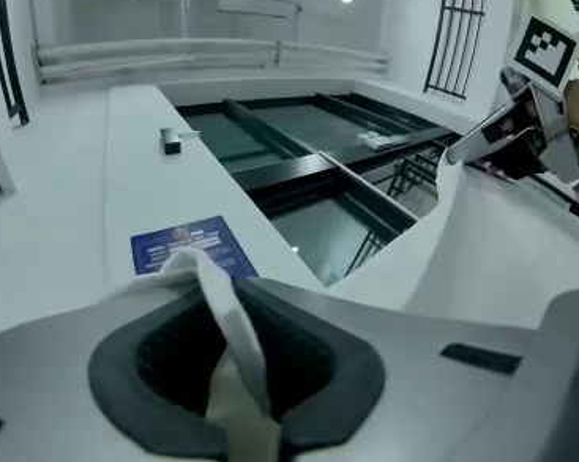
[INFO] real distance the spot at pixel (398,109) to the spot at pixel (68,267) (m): 4.60
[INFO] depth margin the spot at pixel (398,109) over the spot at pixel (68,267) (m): 3.23
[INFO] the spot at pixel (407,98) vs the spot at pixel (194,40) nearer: spot at pixel (194,40)
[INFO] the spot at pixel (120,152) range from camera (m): 0.94
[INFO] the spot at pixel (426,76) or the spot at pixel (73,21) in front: spot at pixel (73,21)
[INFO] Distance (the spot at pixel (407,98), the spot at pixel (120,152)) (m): 4.26
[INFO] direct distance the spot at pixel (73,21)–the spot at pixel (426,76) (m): 6.30
